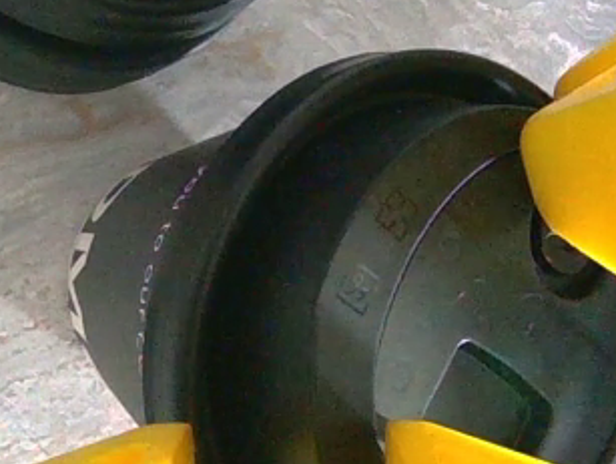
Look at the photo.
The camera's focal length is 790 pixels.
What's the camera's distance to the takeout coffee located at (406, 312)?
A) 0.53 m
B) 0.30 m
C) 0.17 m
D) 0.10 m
D
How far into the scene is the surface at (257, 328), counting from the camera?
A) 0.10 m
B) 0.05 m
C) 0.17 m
A
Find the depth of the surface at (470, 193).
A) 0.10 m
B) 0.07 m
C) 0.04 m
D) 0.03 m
A
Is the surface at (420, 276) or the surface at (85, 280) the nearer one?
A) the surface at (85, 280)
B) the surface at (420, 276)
B
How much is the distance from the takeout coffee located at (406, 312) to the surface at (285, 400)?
0.02 m
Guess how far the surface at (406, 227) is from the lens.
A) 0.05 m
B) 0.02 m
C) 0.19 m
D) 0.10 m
D
